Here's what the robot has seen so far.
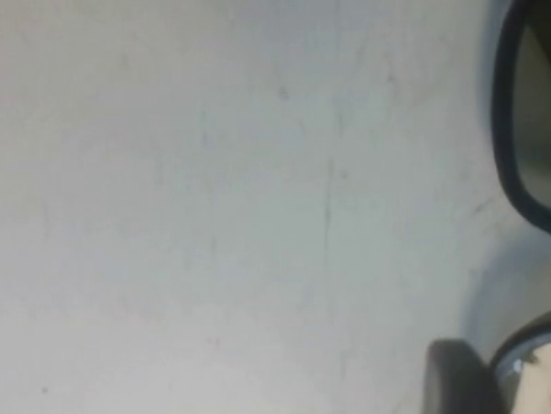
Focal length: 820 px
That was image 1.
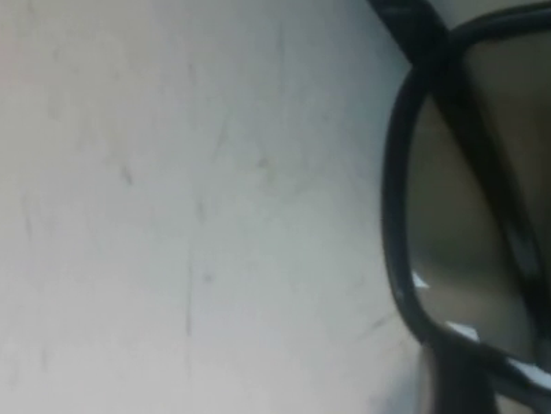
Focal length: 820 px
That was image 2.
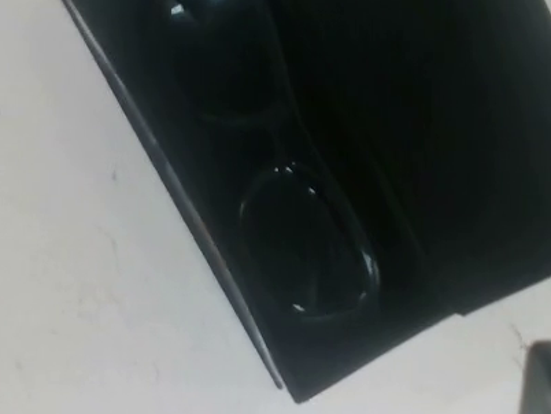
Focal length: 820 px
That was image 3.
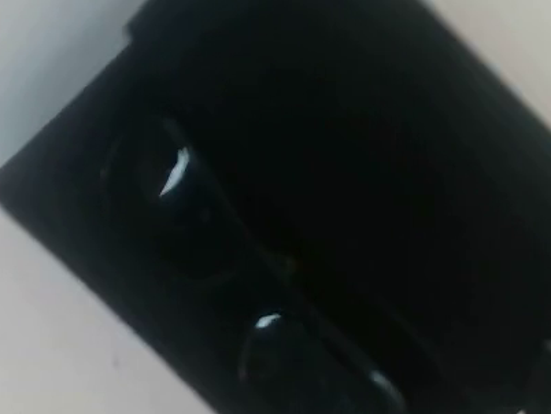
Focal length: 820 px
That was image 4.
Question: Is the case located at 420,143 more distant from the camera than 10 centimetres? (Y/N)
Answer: Y

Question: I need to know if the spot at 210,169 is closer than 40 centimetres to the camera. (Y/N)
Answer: Y

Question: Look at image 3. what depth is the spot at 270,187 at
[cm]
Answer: I'd say 27.8 centimetres.

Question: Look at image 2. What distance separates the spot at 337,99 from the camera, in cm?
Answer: Roughly 14.6 centimetres from the viewpoint.

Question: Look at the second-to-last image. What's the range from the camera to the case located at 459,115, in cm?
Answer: The case located at 459,115 sits about 27.3 centimetres away.

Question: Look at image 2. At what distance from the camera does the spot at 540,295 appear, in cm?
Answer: It's roughly 15.7 centimetres from the lens.

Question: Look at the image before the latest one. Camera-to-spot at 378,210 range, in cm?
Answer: Close to 27.9 centimetres.

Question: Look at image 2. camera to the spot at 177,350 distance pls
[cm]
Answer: Roughly 15.4 centimetres.

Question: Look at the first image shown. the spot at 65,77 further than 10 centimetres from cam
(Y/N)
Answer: Y

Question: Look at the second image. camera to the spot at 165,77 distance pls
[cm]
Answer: Somewhere near 14.1 centimetres.

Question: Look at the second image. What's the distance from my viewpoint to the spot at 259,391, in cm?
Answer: I'd estimate 15.9 centimetres.

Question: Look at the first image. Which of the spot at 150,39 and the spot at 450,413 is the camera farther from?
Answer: The spot at 150,39, I'd say.

